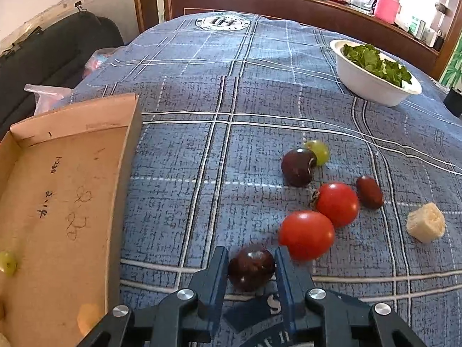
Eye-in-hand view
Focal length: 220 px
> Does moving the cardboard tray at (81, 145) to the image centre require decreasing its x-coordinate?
No
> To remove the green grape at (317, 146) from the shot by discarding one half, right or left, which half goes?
Right
